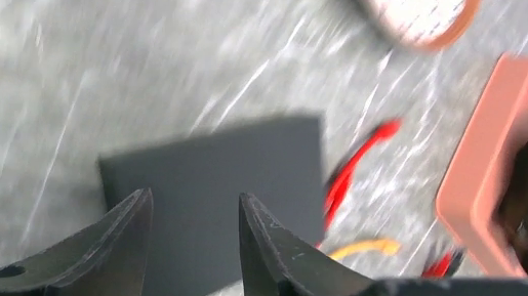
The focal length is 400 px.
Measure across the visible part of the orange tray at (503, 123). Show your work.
Real size ≈ 25.2 cm
Edges: (478, 263), (496, 65)
Apparent size = √((496 − 478)² + (263 − 65)²) = 199 px
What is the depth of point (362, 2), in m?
0.333
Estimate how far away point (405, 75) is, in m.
0.382
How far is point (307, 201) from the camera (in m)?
0.282
